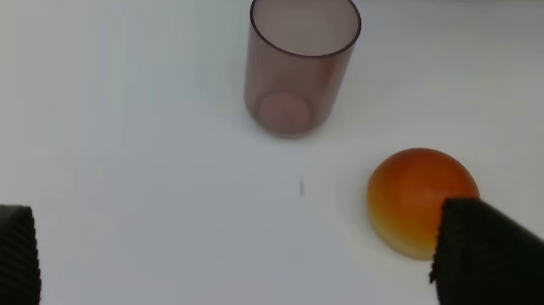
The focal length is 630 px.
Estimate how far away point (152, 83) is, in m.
0.48
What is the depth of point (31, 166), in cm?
43.3
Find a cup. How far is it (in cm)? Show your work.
Pixel: (304, 33)
Edge pixels: (248, 55), (347, 62)
Span in pixels = sqrt((347 - 248)^2 + (62 - 55)^2) = 99 px
Actual span: about 6.4 cm
Distance from the camera = focal length * actual span / span in pixels = 630 * 6.4 / 99 = 40.7 cm
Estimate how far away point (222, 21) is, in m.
0.53
